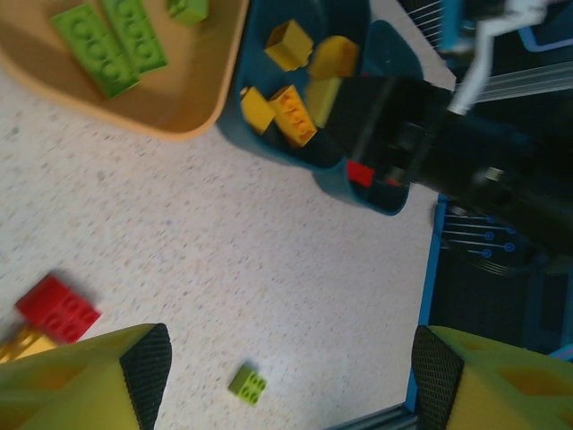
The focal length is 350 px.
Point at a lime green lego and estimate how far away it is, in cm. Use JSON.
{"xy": [82, 29], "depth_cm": 25.9}
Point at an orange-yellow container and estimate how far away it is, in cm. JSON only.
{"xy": [175, 102], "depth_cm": 32.1}
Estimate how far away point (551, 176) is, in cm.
19.3
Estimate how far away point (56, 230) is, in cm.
26.9
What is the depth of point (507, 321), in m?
0.666
